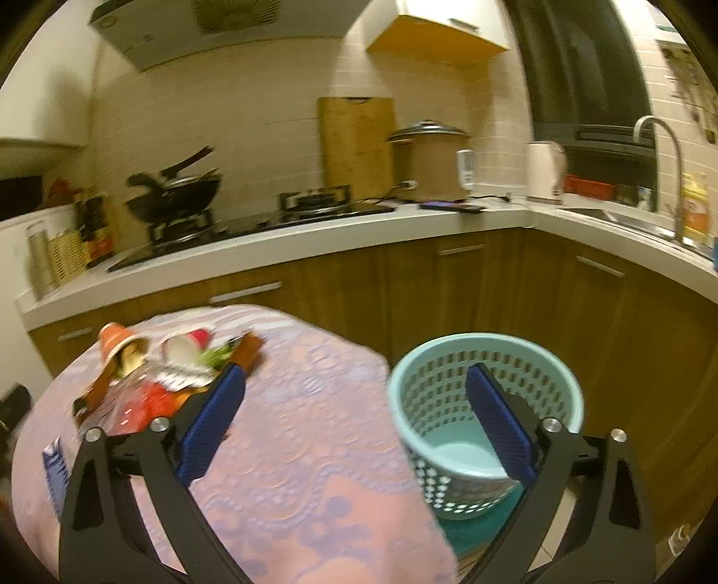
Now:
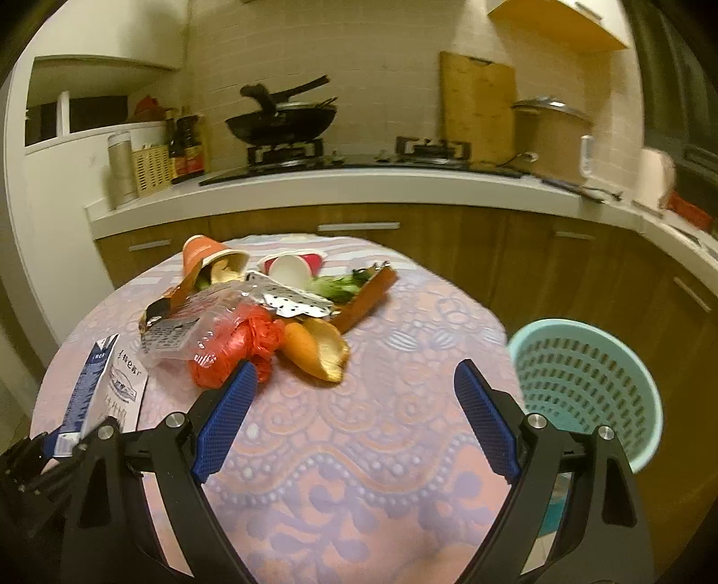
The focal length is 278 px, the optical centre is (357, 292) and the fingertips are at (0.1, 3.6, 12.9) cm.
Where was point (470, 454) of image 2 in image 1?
[338, 481]
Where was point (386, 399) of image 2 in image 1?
[264, 445]
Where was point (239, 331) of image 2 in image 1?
[143, 408]
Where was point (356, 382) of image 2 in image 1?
[240, 434]
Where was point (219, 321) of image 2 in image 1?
[130, 402]
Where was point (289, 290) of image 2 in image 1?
[177, 367]
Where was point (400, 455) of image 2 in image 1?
[278, 489]
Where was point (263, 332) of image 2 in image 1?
[158, 406]
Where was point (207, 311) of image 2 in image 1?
[118, 394]
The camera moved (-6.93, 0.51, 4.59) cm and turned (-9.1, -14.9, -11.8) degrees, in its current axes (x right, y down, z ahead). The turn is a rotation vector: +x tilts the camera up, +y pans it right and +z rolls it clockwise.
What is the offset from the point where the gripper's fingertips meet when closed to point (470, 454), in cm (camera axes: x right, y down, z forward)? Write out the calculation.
Same point in image 1: (338, 481)
Lens distortion: too large to triangulate
Estimated depth ≈ 15.4 cm
Right of the camera ≈ 7.6 cm
Down from the camera ≈ 11.0 cm
Offset = (right, down, depth) - fingertips = (7.6, 11.0, 15.4) - (0.1, 3.6, 12.9) = (7.5, 7.4, 2.5) cm
Is that point where the fingertips would close? no
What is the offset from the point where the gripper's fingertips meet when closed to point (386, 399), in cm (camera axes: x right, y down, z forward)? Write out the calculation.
Same point in image 1: (264, 445)
Lens distortion: too large to triangulate
Estimated depth ≈ 20.0 cm
Right of the camera ≈ 2.2 cm
Down from the camera ≈ 8.1 cm
Offset = (right, down, depth) - fingertips = (2.2, 8.1, 20.0) - (0.1, 3.6, 12.9) = (2.1, 4.5, 7.1) cm
Is that point where the fingertips would close? no
